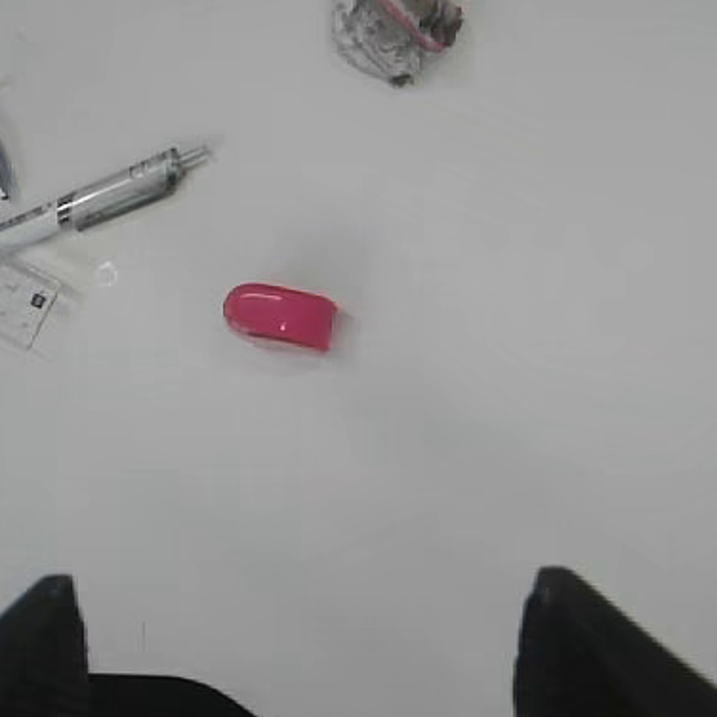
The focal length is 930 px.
What's the forward offset of the small scrap seen at [391, 23] from the fingertips along the tool axis (cm)? Return JSON.
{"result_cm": 25.5}
Sideways, where's the small scrap seen at [391, 23] compared to the fingertips (cm)? Return JSON. Count right as positive.
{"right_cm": 3.9}
Robot, how far up or down in your own frame do you need to shift to line up with the small scrap seen at [391, 23] (cm)? Return JSON. Count up as positive.
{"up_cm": 5.8}
